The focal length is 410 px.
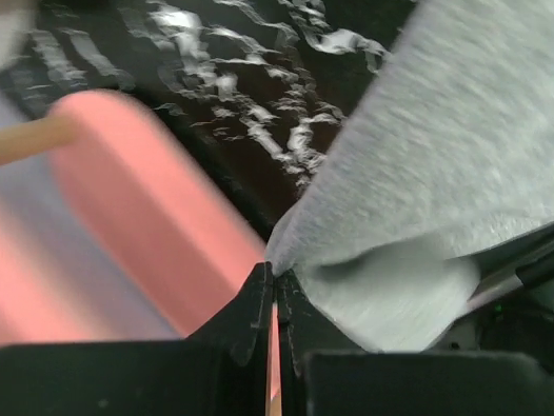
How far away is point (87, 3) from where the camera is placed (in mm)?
377

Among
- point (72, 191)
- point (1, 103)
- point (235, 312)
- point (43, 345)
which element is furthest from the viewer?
point (1, 103)

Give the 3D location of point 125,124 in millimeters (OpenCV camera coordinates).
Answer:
(-138, -76, 379)

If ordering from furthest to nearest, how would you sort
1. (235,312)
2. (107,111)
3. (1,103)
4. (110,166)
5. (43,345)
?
(1,103)
(110,166)
(107,111)
(235,312)
(43,345)

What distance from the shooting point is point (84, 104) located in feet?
1.28

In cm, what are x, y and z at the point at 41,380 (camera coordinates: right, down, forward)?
(-1.8, 1.3, 3.2)

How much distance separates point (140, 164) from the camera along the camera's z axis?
392 mm

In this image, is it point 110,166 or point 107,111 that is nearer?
point 107,111

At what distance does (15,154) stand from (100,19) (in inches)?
5.66

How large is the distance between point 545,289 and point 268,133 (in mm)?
245

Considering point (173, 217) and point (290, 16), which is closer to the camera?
point (290, 16)

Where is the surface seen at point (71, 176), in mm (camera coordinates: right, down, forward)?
(-221, -34, 443)

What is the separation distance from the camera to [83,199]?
1.482 ft

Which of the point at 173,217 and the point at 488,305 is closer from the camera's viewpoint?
the point at 488,305

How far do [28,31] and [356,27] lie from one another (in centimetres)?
34.3

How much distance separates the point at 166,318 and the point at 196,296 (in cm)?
7.0

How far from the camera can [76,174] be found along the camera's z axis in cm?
43.8

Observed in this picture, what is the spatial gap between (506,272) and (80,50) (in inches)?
17.03

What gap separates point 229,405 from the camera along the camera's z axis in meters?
0.04

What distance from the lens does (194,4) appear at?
33.1cm

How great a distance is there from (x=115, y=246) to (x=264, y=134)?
232 mm

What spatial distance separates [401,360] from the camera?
33 mm

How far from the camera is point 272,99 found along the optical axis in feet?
1.10
